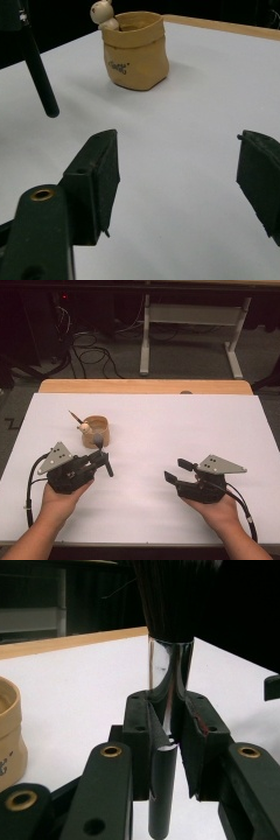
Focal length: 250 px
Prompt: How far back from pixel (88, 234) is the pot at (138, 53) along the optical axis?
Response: Around 21.9 centimeters, I think.

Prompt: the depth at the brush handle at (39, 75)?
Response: Close to 20.2 centimeters.

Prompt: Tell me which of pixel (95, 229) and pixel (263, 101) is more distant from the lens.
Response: It's pixel (263, 101).

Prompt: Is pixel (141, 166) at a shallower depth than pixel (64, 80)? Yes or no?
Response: yes

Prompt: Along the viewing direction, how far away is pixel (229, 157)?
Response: I'd say 21.5 centimeters.

